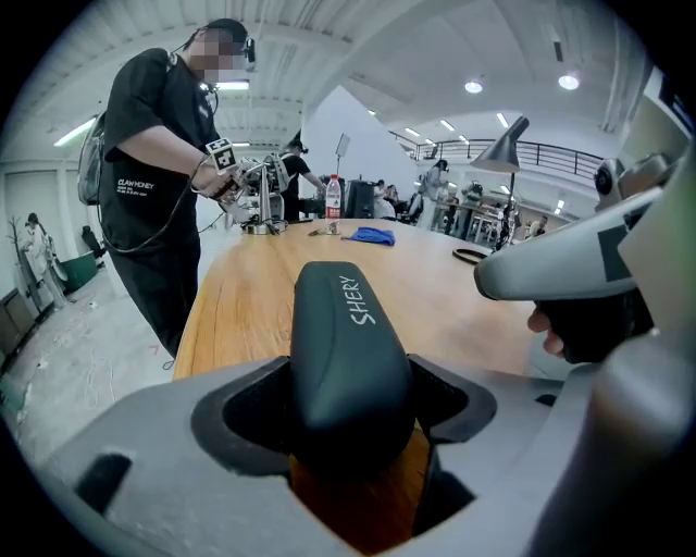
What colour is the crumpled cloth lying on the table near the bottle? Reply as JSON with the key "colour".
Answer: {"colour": "blue"}
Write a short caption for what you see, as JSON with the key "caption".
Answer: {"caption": "A gripper at a wooden table in a busy workshop, with a person in black standing at the left"}
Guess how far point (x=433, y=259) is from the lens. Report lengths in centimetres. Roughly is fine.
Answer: Approximately 41 centimetres.
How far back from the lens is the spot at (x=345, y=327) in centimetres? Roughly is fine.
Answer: Approximately 10 centimetres.
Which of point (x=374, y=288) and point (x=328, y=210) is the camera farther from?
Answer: Point (x=328, y=210).
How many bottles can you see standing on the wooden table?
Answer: Just one bottle
